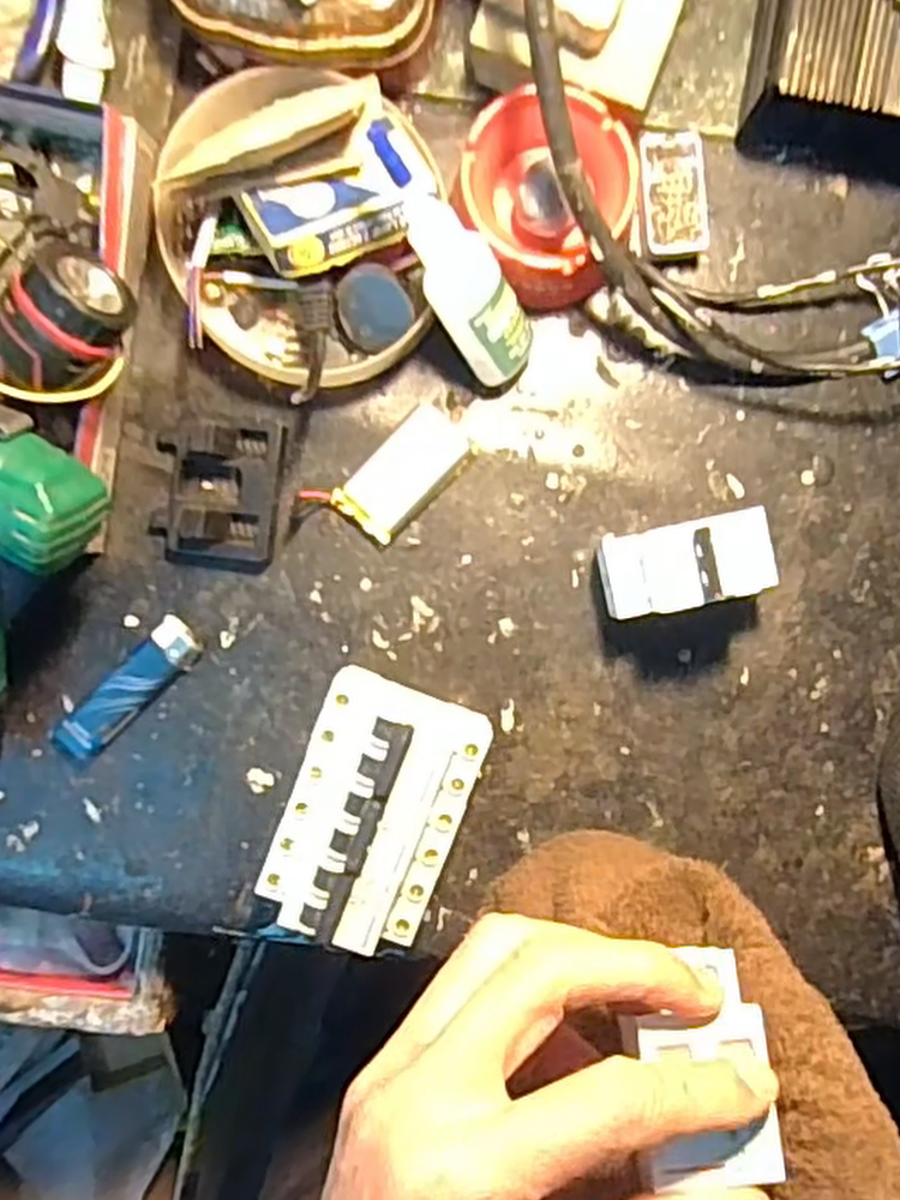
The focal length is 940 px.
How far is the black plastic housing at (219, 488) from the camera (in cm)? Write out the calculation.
Edge pixels: (219, 420), (220, 570)
Real size: about 7.1 cm
Apparent size = sqrt((220 - 219)^2 + (570 - 420)^2) = 150 px
Distance from the camera = focal length * real size / apparent size = 940 * 7.1 / 150 = 44.5 cm
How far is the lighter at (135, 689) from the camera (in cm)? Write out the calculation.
Edge pixels: (64, 755), (191, 629)
Real size: about 8.6 cm
Apparent size = sqrt((191 - 64)^2 + (755 - 629)^2) = 179 px
Distance from the camera = focal length * real size / apparent size = 940 * 8.6 / 179 = 45.2 cm
